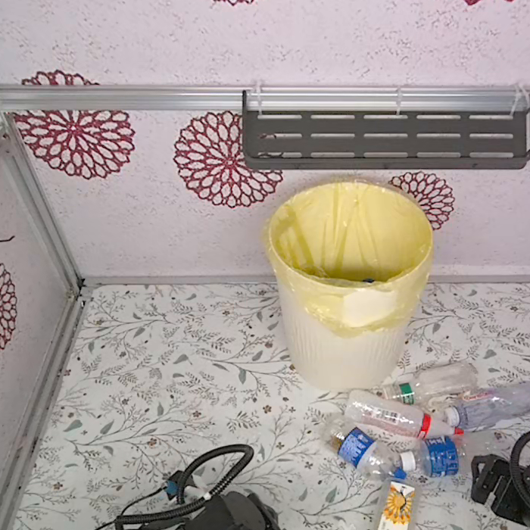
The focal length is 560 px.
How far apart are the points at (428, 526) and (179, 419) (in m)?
0.471
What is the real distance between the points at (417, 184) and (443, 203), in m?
0.075
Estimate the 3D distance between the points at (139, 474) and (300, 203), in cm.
53.7
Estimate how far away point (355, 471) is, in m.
0.941
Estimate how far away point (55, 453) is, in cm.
97.3
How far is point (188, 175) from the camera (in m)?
1.080
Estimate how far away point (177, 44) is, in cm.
89.3
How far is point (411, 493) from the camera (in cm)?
86.1
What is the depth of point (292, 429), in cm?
100.9
